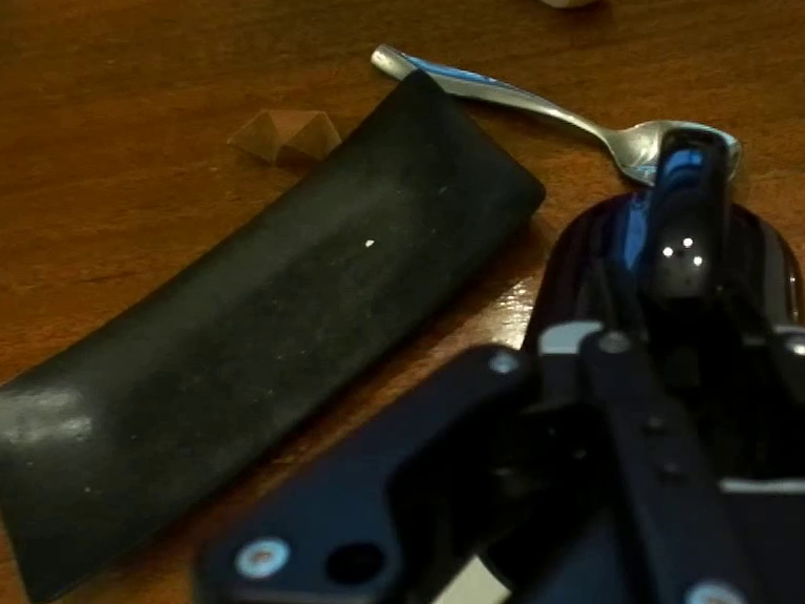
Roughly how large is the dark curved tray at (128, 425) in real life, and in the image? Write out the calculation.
Real span: about 25.5 cm
Edges: (0, 513), (498, 146)
Span in the image = sqrt((498 - 0)^2 + (513 - 146)^2) = 619 px
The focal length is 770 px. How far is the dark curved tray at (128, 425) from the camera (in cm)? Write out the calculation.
Distance = focal length * real span / span in the image = 770 * 25.5 / 619 = 31.7 cm
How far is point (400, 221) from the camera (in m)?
0.36
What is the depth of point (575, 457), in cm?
12.3
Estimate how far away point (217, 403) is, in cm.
33.2
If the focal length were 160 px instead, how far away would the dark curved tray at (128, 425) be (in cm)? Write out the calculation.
Distance = focal length * real span / span in the image = 160 * 25.5 / 619 = 6.6 cm
